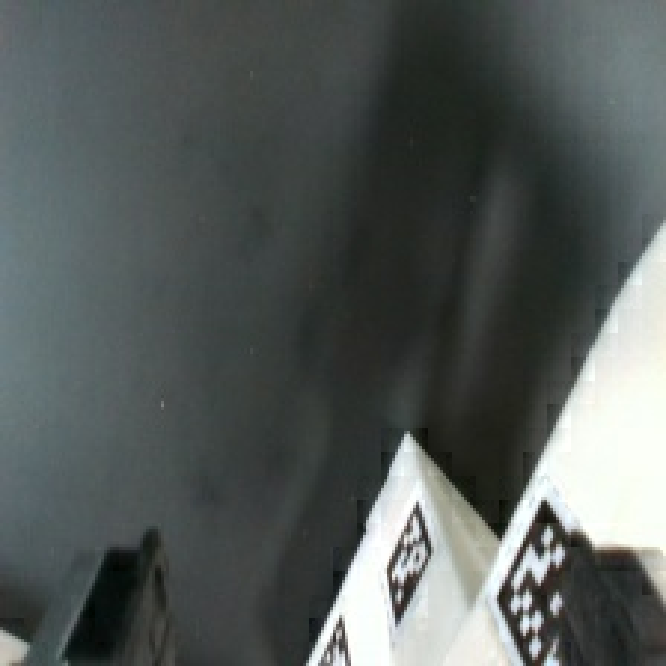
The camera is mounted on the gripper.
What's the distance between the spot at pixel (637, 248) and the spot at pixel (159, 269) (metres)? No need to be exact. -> About 0.20 m, straight-line.
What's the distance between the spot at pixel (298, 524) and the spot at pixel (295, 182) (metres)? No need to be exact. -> About 0.08 m, straight-line.
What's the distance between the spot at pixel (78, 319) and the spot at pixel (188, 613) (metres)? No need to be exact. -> About 0.08 m, straight-line.
